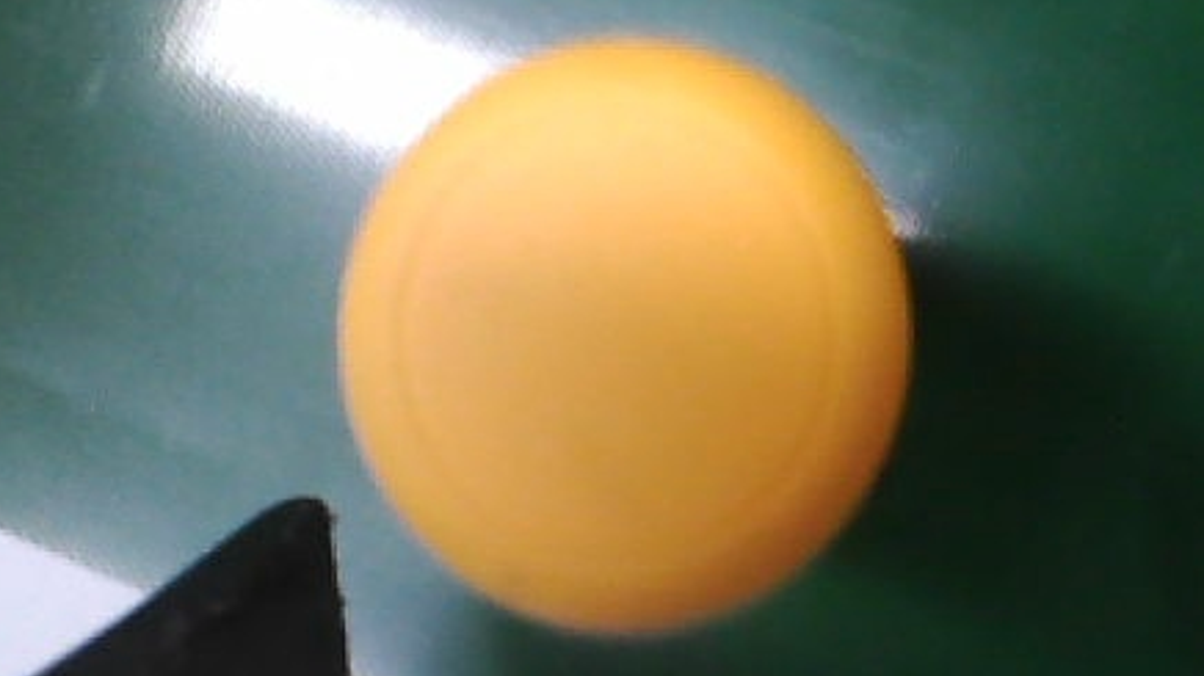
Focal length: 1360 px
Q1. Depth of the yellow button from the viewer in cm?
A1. Approximately 9.3 cm.

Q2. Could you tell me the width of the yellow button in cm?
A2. Approximately 4.0 cm.

